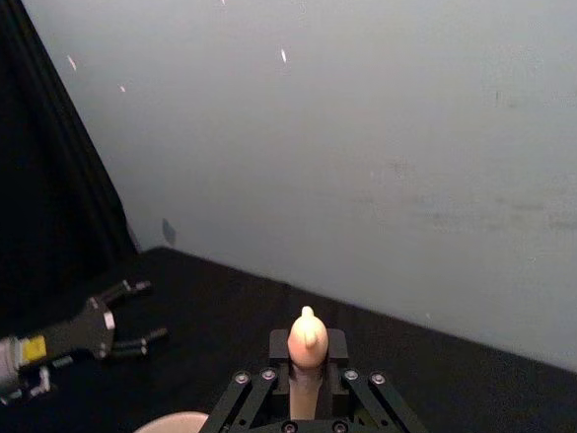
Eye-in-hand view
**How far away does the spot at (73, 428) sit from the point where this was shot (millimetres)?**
The camera is separated from the spot at (73, 428) by 479 mm.

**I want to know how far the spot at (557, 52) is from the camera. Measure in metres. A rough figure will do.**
In camera coordinates, the spot at (557, 52) has a depth of 0.29 m.

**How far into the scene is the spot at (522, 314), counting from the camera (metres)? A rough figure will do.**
Seen from the camera, the spot at (522, 314) lies at a depth of 0.41 m.

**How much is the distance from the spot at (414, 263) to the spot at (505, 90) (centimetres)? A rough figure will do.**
In the real scene, the spot at (414, 263) and the spot at (505, 90) are separated by 22 cm, point to point.

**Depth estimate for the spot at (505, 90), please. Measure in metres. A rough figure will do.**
Looking through the camera, the spot at (505, 90) is about 0.33 m away.

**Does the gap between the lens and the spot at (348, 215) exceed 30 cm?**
yes

